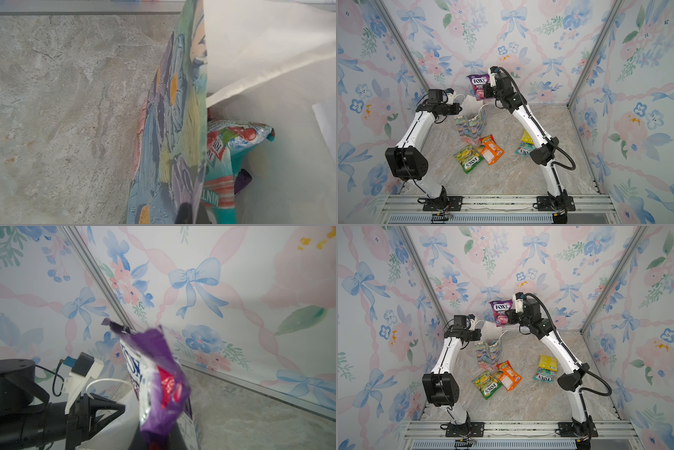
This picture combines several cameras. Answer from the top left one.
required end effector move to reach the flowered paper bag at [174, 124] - Left by 0.01 metres, up by 0.02 metres and forward by 0.03 metres.
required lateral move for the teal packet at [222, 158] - Right.
